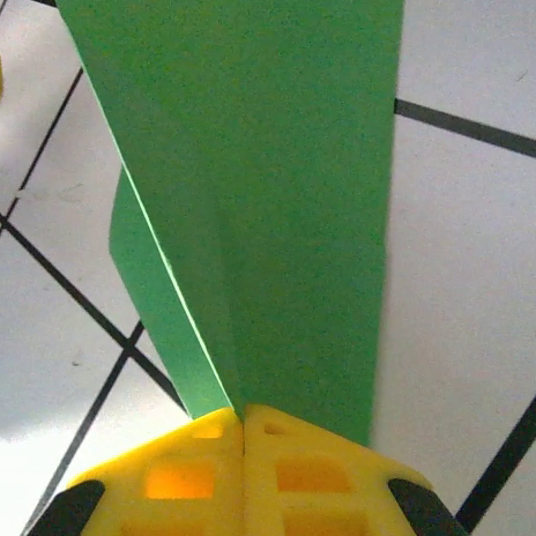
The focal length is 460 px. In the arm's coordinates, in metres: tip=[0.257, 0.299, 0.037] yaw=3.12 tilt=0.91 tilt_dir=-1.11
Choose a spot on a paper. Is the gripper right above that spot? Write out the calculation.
Paper: pixel (280, 156)
Spot straight below the gripper: (296, 426)
Error right in the picture ≈ 0.003 m
Error up in the picture ≈ 0.072 m
Picture right, in the arm's axes = (cos(yaw), sin(yaw)) = (cos(3.12), sin(3.12)) = (-1.000, 0.022)
Picture up, in the arm's axes = (-sin(yaw), cos(yaw)) = (-0.022, -1.000)
Move = error right * picture right + error up * picture up = 0.003 * (-1.000, 0.022) + 0.072 * (-0.022, -1.000) = (-0.005, -0.072) m
Goal = tip + move = (0.257, 0.299) + (-0.005, -0.072) = (0.252, 0.227) m
Length of the move = sqrt((-0.005)^2 + (-0.072)^2) = 0.072 m
Lined up (within 0.02 m)? 0.072 >= 0.02, so no
